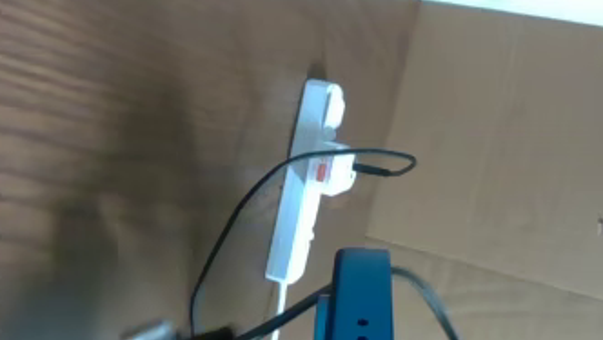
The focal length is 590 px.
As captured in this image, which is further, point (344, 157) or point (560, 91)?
point (560, 91)

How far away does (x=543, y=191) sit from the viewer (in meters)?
0.900

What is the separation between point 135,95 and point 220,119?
0.349 feet

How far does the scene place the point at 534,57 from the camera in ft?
2.996

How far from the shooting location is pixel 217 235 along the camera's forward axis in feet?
1.577

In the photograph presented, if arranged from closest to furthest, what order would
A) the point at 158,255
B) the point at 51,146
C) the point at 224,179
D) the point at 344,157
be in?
the point at 51,146
the point at 158,255
the point at 224,179
the point at 344,157

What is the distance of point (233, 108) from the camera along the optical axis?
1.507 feet

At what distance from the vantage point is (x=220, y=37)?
1.372 ft

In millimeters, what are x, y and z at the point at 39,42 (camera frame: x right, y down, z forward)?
(-114, -55, 273)

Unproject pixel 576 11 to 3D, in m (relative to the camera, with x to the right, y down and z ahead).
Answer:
(0.408, -0.235, 0.853)

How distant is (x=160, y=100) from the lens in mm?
367

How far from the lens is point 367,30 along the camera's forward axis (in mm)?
749

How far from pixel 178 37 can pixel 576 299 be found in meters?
0.764

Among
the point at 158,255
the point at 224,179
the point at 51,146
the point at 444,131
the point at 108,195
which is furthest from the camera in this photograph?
the point at 444,131

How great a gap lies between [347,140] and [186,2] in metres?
0.432

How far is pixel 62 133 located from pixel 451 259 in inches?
30.08

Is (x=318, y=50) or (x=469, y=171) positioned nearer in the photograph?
(x=318, y=50)

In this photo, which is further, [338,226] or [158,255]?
[338,226]

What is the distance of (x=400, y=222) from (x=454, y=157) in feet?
0.465

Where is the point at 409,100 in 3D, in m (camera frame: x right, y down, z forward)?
(0.182, -0.115, 0.987)

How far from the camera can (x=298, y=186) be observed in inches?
23.02

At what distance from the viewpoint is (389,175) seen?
992mm

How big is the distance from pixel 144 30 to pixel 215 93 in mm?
96
